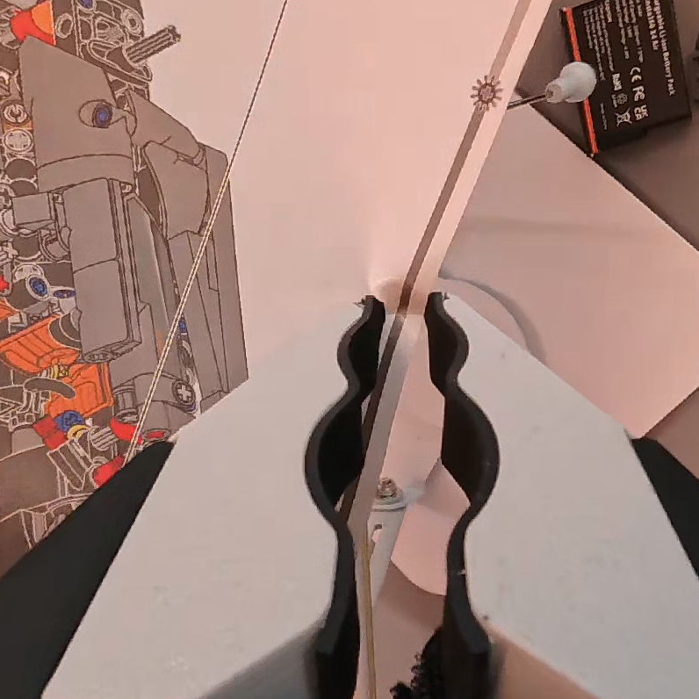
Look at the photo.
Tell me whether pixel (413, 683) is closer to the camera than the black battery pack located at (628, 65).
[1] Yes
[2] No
2
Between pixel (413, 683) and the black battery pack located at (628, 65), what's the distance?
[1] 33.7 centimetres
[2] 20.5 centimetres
1
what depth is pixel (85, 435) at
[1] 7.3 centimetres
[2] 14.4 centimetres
2
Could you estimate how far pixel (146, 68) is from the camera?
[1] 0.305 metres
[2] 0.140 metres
2
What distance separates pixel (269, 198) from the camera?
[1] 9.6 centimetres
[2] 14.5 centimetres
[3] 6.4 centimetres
2
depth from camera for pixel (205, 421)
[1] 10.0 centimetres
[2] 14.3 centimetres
1
